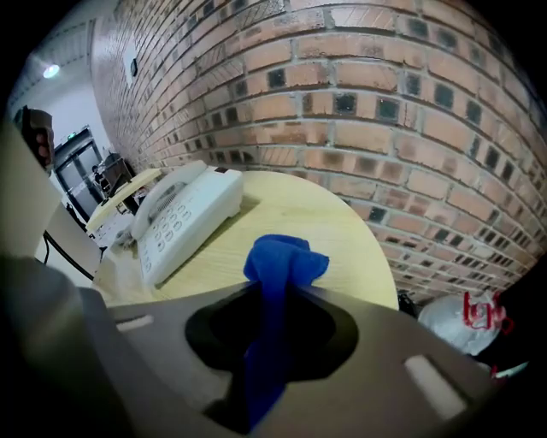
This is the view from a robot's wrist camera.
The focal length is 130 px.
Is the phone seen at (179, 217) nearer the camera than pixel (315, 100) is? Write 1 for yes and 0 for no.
1
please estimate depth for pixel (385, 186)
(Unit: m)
0.241 meters
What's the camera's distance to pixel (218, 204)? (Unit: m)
0.174 meters
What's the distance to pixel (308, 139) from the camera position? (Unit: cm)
26.4 centimeters
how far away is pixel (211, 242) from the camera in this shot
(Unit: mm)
188 millimeters
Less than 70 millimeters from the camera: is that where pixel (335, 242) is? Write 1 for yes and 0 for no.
0
